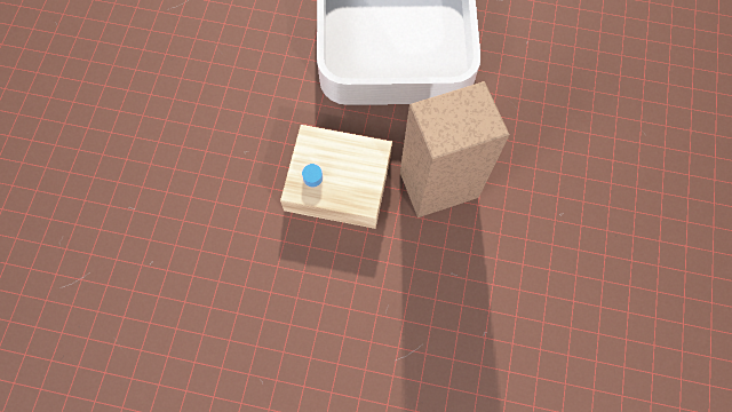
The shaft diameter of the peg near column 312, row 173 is 1.3 centimetres.
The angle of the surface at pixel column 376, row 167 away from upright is 90 deg.
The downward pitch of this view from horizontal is 70 deg.
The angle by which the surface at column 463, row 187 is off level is 90 deg.
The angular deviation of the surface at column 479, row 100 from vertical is 90 deg.
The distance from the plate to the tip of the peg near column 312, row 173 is 0.8 centimetres.
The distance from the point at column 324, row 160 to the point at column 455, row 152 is 11.1 centimetres.
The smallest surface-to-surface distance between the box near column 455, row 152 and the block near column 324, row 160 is 0.9 centimetres.
